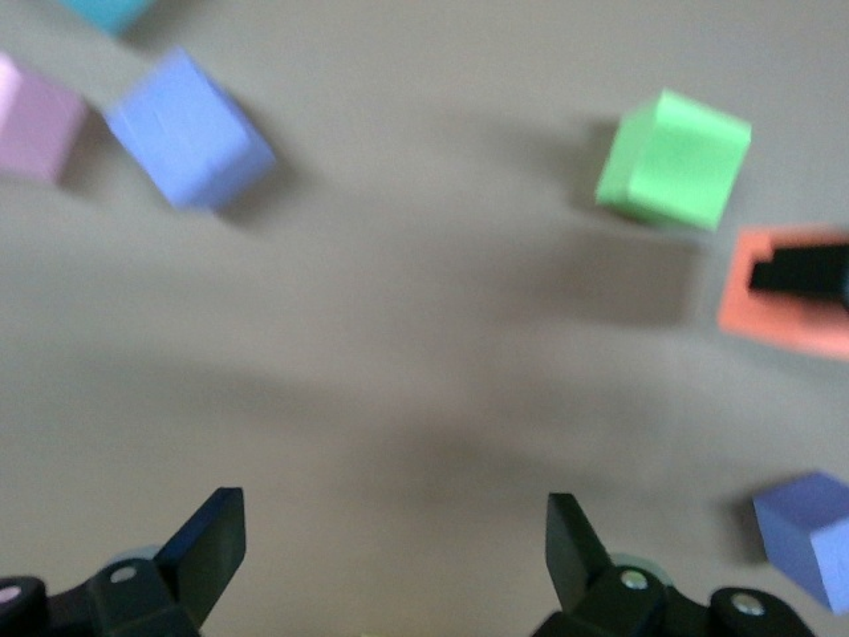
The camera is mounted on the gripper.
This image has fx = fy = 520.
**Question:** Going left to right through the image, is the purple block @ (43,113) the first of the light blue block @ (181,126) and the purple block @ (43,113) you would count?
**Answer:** Yes

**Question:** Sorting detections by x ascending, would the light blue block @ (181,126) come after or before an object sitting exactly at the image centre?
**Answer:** Before

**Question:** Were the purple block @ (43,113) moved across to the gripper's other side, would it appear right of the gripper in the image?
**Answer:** Yes

